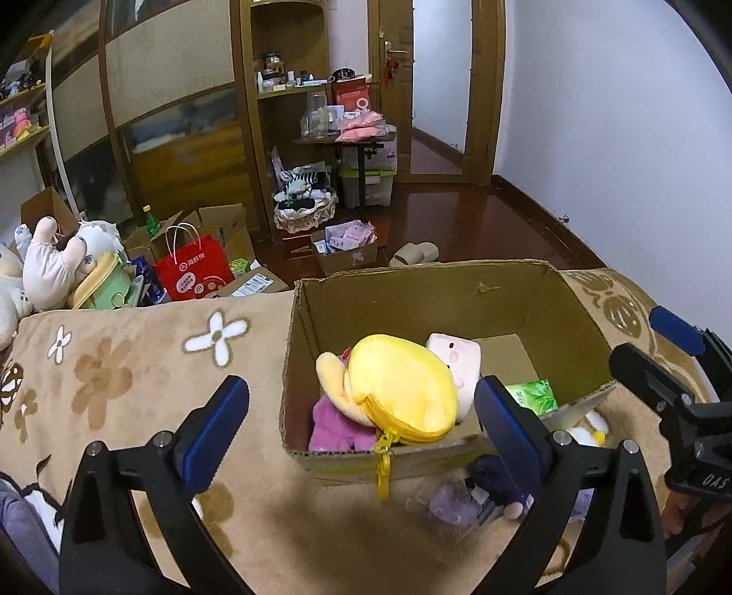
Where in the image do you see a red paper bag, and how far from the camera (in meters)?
[192,269], 0.767 meters

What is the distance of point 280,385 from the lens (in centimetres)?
27.5

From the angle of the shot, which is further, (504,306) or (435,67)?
(435,67)

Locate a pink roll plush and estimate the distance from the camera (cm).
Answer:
(458, 362), 22.6 cm

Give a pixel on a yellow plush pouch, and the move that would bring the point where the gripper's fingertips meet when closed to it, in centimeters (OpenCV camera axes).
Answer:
(402,384), offset (2.4, 1.5, 3.0)

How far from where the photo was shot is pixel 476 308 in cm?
27.0

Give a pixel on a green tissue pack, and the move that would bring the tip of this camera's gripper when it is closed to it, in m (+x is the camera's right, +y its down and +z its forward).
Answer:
[535, 396], offset (0.158, 0.054, 0.081)

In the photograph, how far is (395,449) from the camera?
12.5 cm

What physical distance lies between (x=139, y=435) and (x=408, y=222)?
4.683ft

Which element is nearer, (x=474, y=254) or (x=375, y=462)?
(x=375, y=462)

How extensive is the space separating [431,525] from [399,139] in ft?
6.127

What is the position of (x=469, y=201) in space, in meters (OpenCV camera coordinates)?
(0.696, -0.635, 1.671)

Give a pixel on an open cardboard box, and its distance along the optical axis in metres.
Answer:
(458, 293), 0.255 metres

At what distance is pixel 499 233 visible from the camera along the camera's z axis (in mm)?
1398

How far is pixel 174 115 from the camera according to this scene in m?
0.855

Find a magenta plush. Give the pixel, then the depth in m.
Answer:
(333, 422), 0.181 m

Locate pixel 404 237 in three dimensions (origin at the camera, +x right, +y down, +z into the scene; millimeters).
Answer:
(202, -295, 1316)

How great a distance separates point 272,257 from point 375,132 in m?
0.672

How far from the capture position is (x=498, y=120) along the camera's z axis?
4.931 feet

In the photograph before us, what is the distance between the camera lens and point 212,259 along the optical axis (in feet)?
2.650

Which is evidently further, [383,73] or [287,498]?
[383,73]

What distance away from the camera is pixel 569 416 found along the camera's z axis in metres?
0.150

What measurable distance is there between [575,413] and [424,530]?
0.148 metres
